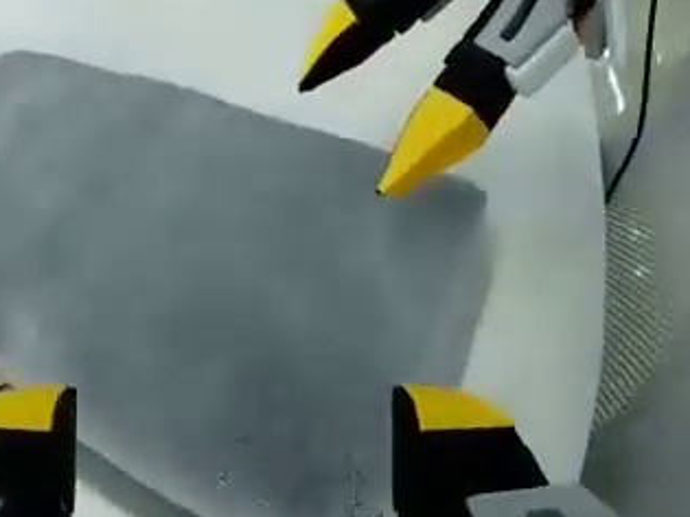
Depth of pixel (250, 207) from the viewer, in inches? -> 8.5 inches
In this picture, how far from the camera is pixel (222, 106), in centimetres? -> 25.4 centimetres
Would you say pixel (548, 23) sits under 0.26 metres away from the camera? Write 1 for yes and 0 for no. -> 1
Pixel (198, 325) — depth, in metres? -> 0.177 metres
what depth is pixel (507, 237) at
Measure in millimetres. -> 235 millimetres
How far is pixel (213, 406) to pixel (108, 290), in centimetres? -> 6.8 centimetres
